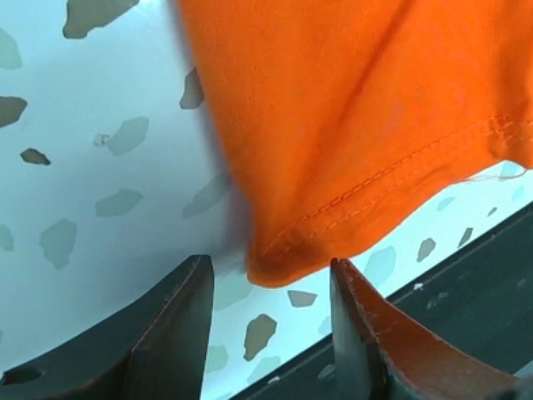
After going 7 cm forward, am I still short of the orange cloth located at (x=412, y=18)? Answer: No
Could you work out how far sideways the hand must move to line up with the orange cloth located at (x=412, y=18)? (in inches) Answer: right 1.5
